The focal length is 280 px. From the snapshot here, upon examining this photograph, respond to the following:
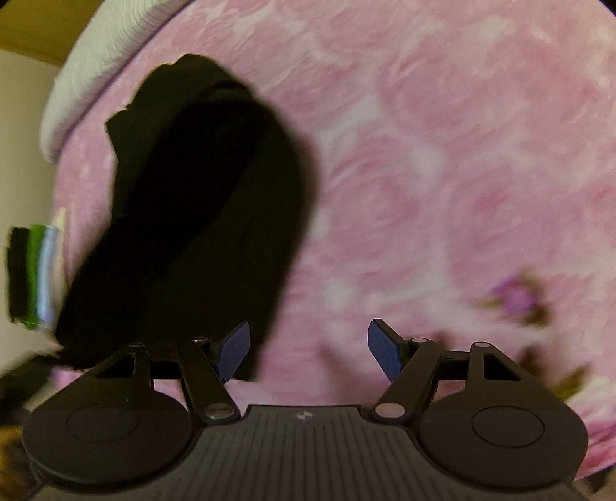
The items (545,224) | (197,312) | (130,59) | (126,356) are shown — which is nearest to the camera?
(126,356)

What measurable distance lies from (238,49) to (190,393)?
43.6 centimetres

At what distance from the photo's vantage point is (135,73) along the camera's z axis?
506 mm

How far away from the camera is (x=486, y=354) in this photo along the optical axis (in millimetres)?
79

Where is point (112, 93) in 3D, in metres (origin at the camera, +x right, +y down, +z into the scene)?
(-0.546, -0.480, 0.577)

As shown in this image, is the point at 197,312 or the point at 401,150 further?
the point at 197,312

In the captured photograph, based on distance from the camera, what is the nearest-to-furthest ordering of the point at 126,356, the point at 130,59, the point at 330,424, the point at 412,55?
the point at 330,424 < the point at 126,356 < the point at 412,55 < the point at 130,59

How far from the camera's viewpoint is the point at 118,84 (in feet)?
1.839

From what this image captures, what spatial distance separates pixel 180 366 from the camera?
3.08 inches

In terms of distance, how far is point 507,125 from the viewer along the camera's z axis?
0.557ft

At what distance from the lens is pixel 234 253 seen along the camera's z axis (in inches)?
11.03

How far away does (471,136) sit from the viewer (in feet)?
0.607

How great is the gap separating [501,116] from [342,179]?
150 millimetres

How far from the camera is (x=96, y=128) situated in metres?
0.593

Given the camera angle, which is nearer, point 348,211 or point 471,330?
point 471,330

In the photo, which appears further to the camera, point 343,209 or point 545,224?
point 343,209

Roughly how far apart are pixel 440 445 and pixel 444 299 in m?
0.162

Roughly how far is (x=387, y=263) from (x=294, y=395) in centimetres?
14.2

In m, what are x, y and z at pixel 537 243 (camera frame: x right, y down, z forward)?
(0.167, -0.014, 0.158)

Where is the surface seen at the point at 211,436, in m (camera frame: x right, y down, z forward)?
(-0.019, 0.036, 0.050)

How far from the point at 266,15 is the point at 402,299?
16.93 inches

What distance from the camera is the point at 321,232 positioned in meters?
0.241
